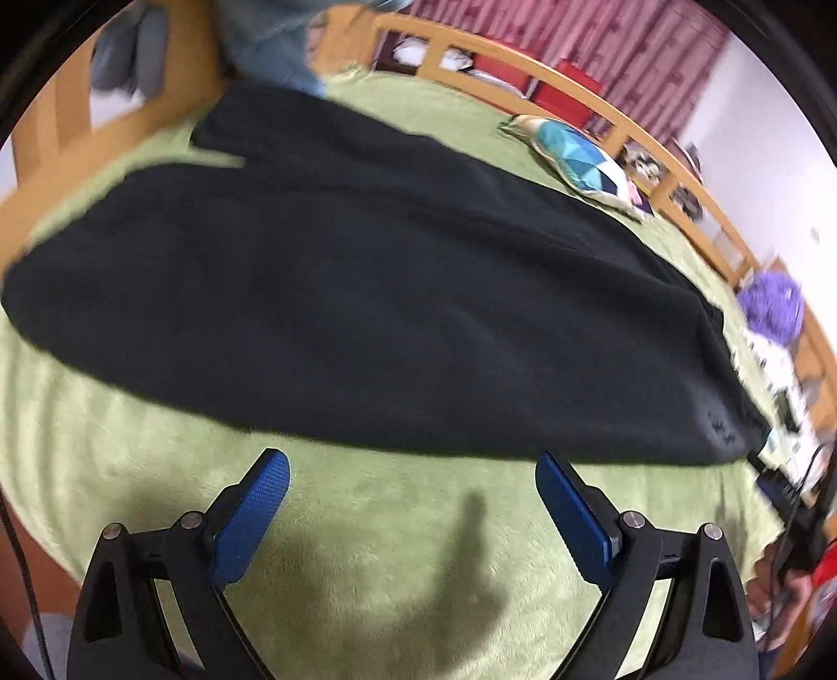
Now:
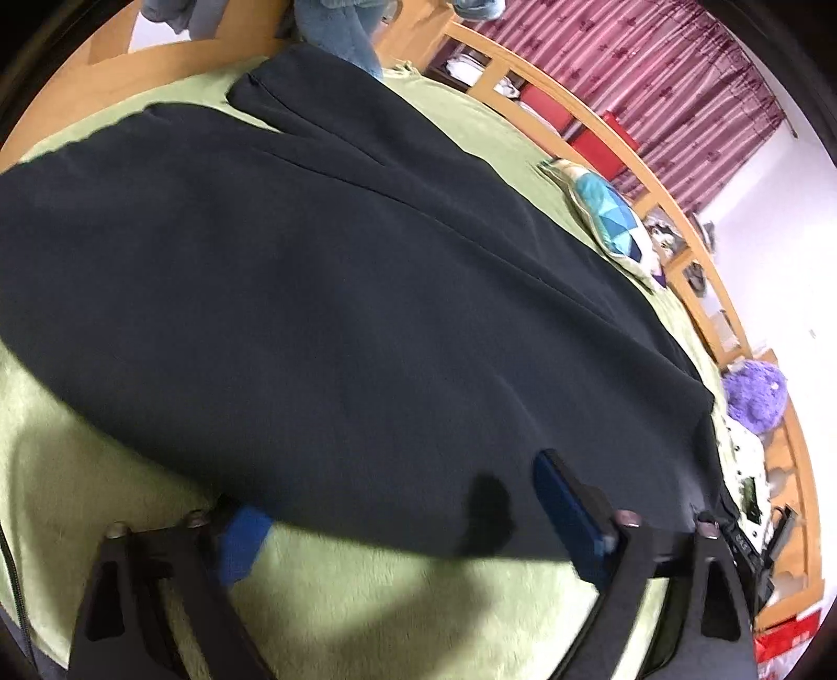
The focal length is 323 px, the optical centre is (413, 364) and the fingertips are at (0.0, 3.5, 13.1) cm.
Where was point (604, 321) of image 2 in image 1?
[576, 255]
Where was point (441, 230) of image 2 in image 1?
[404, 213]
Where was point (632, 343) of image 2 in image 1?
[611, 269]
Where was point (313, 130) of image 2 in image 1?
[273, 156]
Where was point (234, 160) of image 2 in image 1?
[211, 202]
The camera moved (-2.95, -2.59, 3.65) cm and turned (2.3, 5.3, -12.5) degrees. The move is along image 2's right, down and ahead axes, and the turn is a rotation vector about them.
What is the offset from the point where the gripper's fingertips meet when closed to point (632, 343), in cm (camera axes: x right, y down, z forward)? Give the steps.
Match in image 1: (611, 269)
Lens distortion: too large to triangulate
Estimated depth ~ 24.9 cm
Right of the camera ~ 20.4 cm
Down from the camera ~ -1.9 cm
From the fingertips = (right, down, depth) - fingertips = (20.4, -1.9, 24.9) - (0.0, 3.5, 13.1) = (20.4, -5.4, 11.8) cm
Between the fingers? no
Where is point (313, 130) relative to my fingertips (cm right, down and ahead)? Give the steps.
Match in image 1: (273, 156)
Lens distortion: large, but it has little effect on this depth
With the camera's turn undone = (273, 156) rotated by (-2.3, -5.3, 12.5) degrees = (289, 138)
Shift in x = 289 - 313 = -24 px
Pixels from centre = 289 - 413 = -124 px
Depth = (focal length * move right - pixels from centre * move ahead) / shift = (323 * (-2.95) - (-124) * 3.65) / (-24) = (-952.85 - (-452.6)) / (-24) = -500.25 / (-24) = 20.8 cm
Right of the camera ~ -8.4 cm
Down from the camera ~ -19.6 cm
From the fingertips = (right, down, depth) - fingertips = (-8.4, -19.6, 20.8) - (0.0, 3.5, 13.1) = (-8.4, -23.1, 7.7) cm
Between the fingers? no
